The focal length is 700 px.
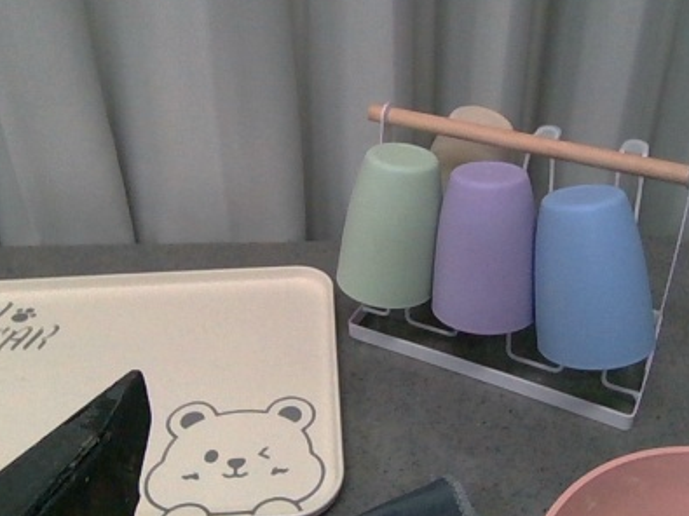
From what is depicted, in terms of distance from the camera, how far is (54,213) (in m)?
0.697

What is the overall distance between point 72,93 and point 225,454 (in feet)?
1.161

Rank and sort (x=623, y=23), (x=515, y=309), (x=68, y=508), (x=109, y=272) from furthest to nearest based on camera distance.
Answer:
(x=109, y=272) → (x=623, y=23) → (x=515, y=309) → (x=68, y=508)

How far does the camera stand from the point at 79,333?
594mm

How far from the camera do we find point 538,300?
0.465 metres

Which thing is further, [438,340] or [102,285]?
[102,285]

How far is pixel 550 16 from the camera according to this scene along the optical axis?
64.4 centimetres

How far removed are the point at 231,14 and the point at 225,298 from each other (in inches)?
9.78

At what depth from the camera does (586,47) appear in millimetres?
634

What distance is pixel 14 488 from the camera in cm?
7.6

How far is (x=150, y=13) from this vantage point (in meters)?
0.596

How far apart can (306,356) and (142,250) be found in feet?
0.808

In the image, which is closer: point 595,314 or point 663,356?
point 595,314

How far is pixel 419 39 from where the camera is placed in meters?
0.636

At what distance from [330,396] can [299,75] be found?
0.994 feet

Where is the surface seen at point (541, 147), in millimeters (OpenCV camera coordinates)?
(138, -78, 479)

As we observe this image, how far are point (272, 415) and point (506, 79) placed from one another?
36.8 cm

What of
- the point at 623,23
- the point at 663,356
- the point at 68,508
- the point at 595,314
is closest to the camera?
the point at 68,508

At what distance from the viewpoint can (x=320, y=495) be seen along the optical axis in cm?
44.4

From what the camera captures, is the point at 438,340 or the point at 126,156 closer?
the point at 438,340

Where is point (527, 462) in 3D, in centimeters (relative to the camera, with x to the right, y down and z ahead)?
(12.2, 13.7, 46.4)

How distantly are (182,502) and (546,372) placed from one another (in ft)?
0.901

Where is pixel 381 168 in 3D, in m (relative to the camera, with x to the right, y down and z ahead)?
(0.026, -0.063, 0.483)
